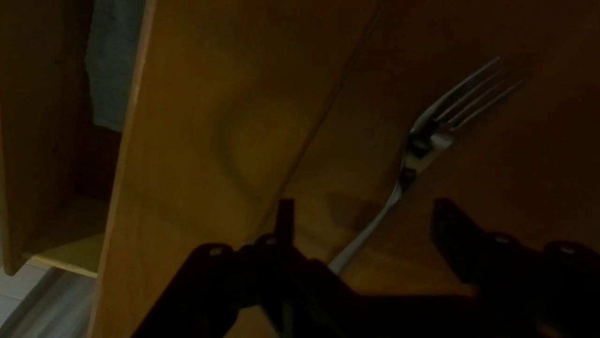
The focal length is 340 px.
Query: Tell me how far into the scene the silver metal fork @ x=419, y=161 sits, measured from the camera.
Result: Estimated at 16.8 cm.
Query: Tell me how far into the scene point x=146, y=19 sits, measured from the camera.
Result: Estimated at 14.1 cm.
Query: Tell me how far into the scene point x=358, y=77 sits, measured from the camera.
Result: Estimated at 14.8 cm.
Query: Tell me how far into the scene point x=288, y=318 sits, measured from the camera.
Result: Estimated at 10.2 cm.
